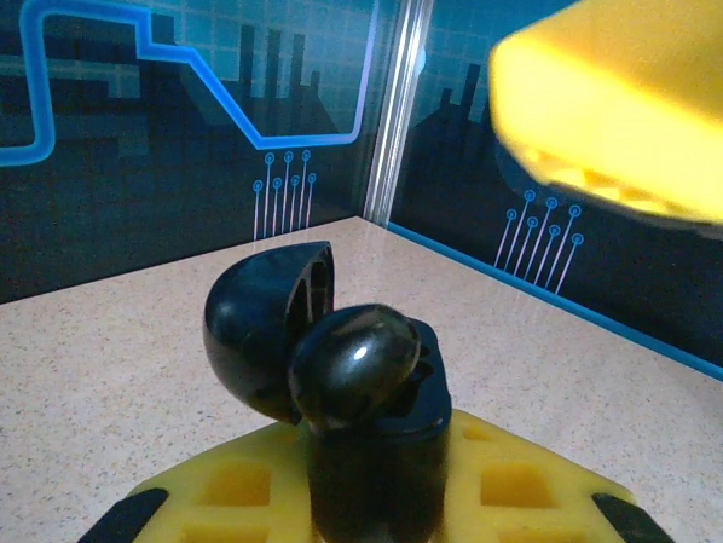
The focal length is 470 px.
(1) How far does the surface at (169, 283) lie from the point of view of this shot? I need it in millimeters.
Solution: 574 millimeters
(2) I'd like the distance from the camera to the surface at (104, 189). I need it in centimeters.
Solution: 52.4 centimeters
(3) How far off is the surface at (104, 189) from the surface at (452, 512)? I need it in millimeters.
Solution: 562 millimeters
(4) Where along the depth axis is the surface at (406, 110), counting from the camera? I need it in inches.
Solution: 32.6 inches
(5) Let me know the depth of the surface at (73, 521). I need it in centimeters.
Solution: 30.2 centimeters
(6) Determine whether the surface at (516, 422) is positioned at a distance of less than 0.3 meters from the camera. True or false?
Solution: false
